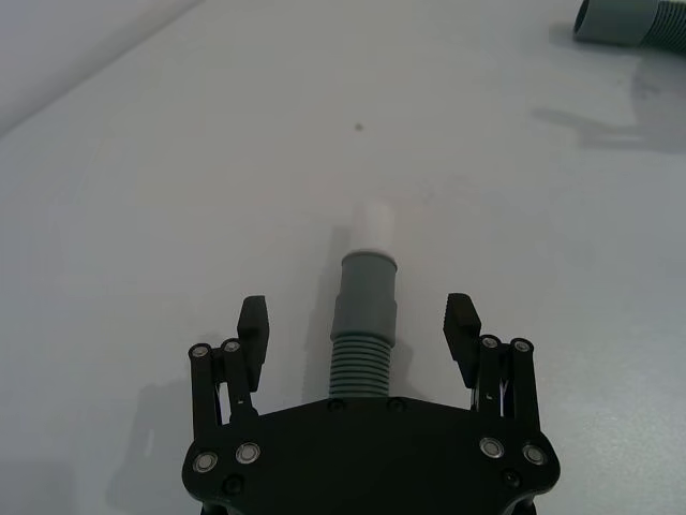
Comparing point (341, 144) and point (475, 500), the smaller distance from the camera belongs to point (475, 500).
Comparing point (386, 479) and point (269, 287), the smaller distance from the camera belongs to point (386, 479).
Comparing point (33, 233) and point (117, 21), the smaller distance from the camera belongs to point (33, 233).
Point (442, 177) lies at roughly 9.6 inches from the camera.
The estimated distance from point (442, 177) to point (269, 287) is 4.6 inches.
